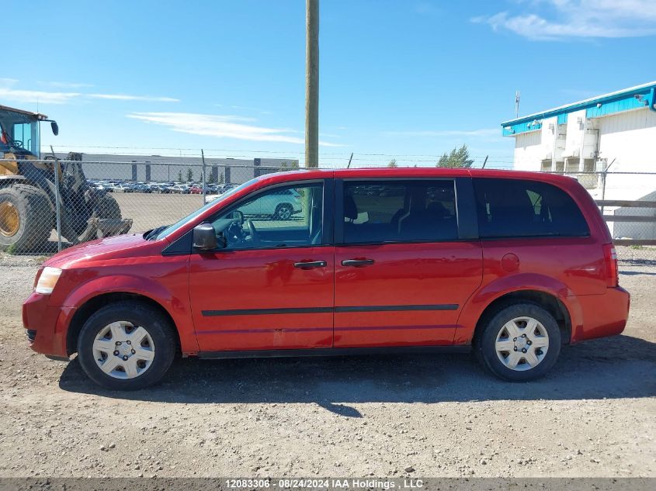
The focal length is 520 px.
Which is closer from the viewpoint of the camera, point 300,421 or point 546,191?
point 300,421

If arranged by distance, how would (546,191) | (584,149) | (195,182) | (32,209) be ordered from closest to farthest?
(546,191) < (32,209) < (195,182) < (584,149)

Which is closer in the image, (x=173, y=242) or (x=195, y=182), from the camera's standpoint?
(x=173, y=242)

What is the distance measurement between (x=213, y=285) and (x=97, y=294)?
35.9 inches

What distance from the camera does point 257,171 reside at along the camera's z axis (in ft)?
43.8

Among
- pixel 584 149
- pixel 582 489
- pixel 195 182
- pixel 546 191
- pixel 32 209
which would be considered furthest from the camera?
pixel 584 149

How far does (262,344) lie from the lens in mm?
4270

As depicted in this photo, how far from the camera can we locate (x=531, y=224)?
4547 mm

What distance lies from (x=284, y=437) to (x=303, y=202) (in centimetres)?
194

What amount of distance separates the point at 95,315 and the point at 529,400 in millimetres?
3530

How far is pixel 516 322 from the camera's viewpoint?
4.46 meters

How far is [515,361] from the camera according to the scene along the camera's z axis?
177 inches

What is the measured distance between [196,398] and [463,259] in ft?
8.05

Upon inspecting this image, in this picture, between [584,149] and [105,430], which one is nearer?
[105,430]

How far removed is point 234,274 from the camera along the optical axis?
13.6 feet

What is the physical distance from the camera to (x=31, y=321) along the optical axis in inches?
164

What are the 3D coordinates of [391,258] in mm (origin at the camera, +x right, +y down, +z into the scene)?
(526, 109, 4277)

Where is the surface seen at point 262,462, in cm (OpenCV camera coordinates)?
(-40, 135, 321)

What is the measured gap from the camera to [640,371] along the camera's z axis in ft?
15.8

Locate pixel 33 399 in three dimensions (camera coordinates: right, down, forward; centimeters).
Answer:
(-230, 121, 405)

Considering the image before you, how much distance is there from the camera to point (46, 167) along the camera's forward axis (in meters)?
11.9

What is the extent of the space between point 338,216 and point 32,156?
37.8 ft

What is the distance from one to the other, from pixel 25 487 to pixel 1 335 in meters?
3.26
